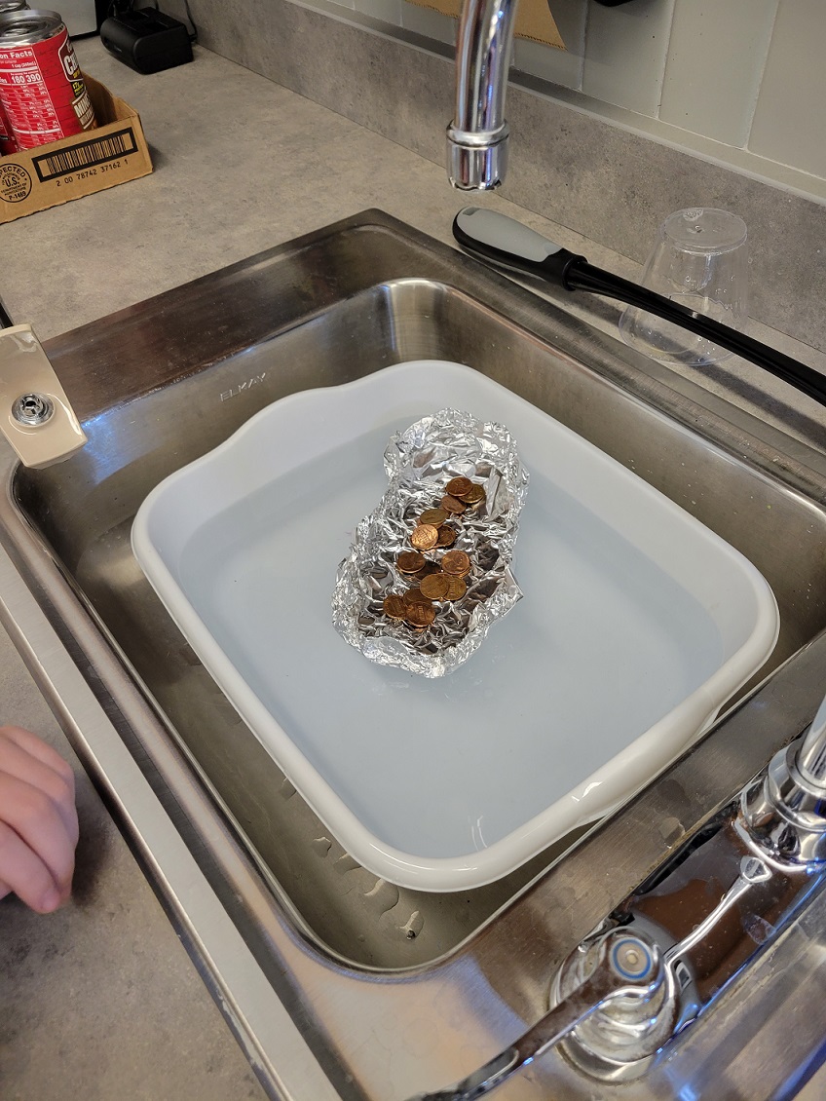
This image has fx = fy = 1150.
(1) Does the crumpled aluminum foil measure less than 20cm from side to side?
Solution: Yes.
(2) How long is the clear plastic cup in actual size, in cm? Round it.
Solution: 10cm.
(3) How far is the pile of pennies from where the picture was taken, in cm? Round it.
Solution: 66cm.
